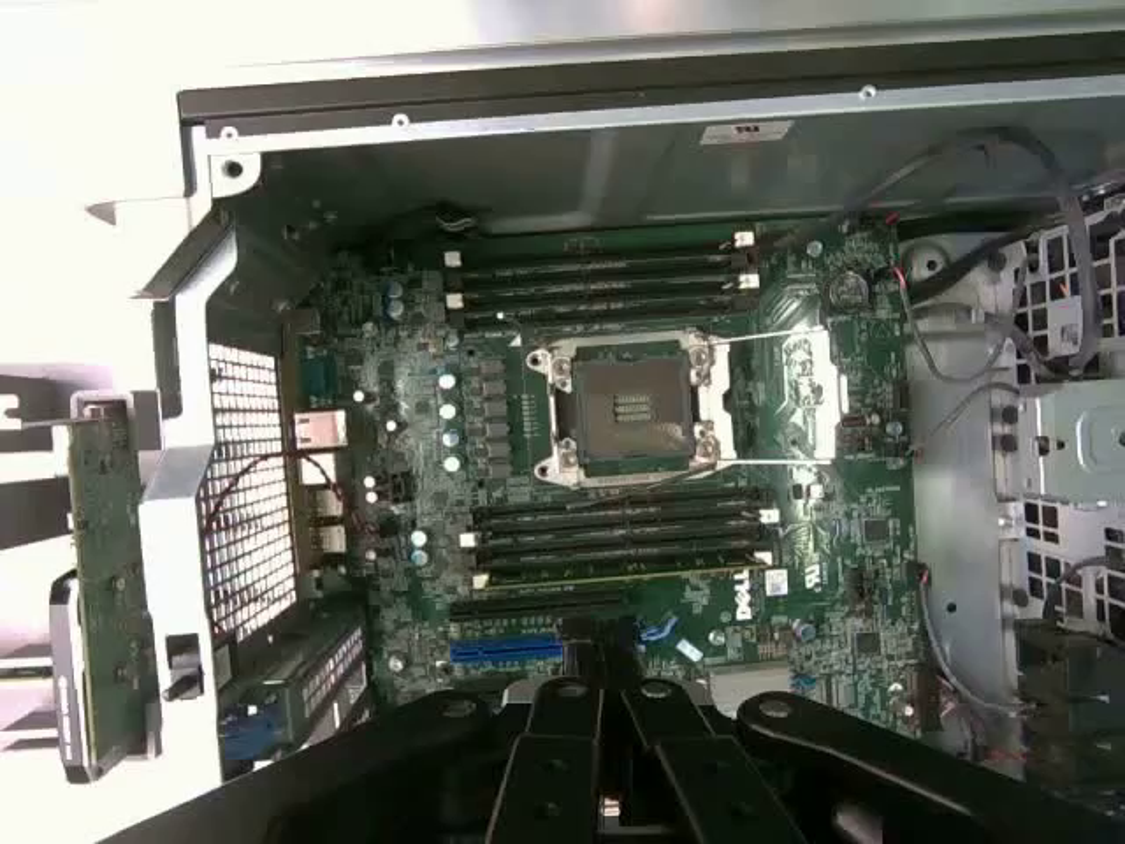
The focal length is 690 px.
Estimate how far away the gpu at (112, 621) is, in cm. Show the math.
True span ≈ 16.6 cm
Edges: (111, 767), (115, 400)
Span in pixels = √((115 - 111)² + (767 - 400)²) = 367 px
Depth = focal length × true span / span in pixels = 690 × 16.6 / 367 = 31.2 cm
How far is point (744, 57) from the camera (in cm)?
20.2
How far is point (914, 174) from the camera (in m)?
0.290
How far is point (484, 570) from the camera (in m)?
0.339
